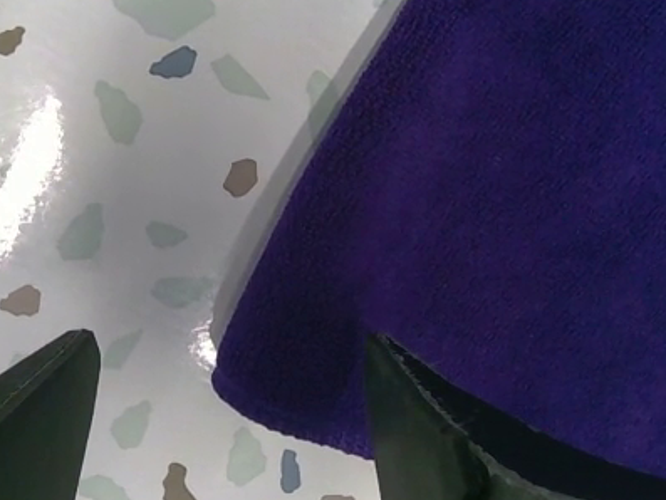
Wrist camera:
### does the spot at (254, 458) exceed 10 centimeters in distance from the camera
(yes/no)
yes

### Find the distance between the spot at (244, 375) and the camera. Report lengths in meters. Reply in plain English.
The camera sees the spot at (244, 375) at a depth of 0.176 meters.

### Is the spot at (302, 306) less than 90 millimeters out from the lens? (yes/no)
no

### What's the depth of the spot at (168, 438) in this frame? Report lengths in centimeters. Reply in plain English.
From the viewpoint of this photo, the spot at (168, 438) is 18.7 centimeters away.

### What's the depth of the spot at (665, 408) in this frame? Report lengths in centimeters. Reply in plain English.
From the lens, the spot at (665, 408) is about 20.6 centimeters away.

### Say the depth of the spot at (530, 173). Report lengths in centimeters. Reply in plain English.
The estimated depth of the spot at (530, 173) from the camera is 16.7 centimeters.

